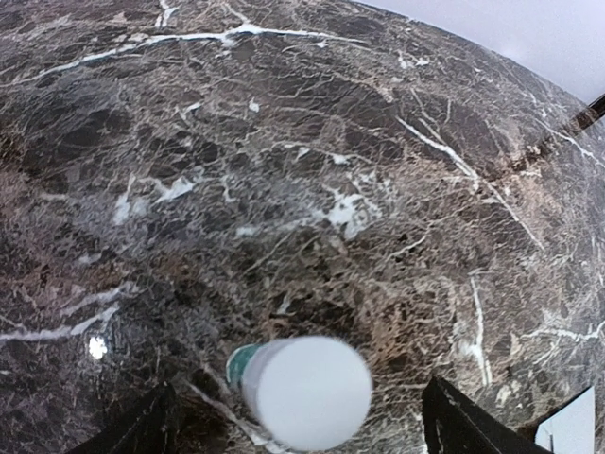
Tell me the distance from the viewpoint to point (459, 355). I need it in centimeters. 16.4 centimeters from the camera.
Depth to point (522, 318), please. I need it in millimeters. 188 millimeters.
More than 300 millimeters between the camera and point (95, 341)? no
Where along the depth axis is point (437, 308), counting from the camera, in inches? It's about 6.7 inches away.
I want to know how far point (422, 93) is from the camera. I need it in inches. The camera is 9.5 inches from point (422, 93).
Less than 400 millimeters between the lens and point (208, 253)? yes
